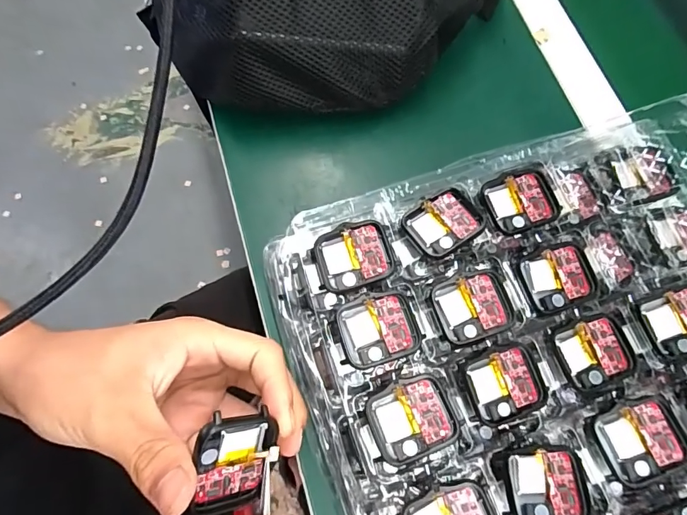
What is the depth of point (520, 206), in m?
0.269
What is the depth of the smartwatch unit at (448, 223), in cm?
26.2
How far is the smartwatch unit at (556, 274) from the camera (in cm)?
25.7
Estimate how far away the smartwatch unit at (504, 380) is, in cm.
23.8
